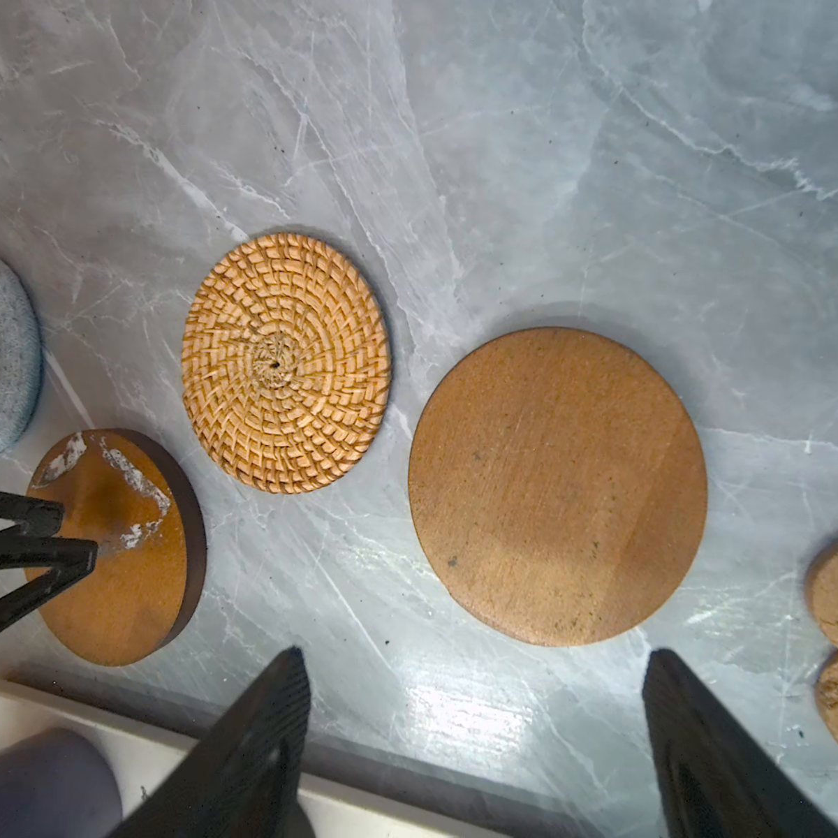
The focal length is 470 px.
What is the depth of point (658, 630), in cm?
17.6
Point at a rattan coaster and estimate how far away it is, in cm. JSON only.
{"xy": [287, 362], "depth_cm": 20.7}
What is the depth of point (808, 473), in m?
0.160
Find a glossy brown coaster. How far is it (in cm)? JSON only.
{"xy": [557, 481], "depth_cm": 17.2}
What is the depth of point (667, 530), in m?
0.163
